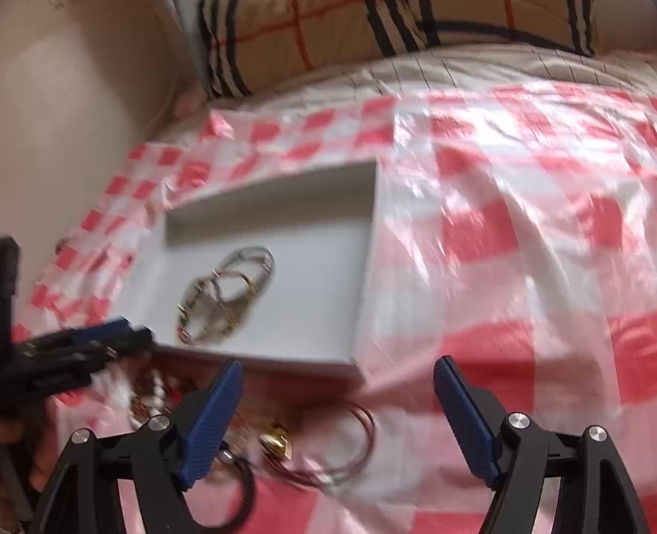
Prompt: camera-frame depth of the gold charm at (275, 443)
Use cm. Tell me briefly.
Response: About 16.1cm from the camera.

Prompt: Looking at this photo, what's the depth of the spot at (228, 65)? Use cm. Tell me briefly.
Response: 70.9cm from the camera.

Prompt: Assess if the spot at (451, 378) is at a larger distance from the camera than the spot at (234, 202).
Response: No.

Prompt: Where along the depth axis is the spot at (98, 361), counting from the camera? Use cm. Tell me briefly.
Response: 14.4cm, roughly.

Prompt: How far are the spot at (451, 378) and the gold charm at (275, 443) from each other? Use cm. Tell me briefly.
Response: Looks like 12.3cm.

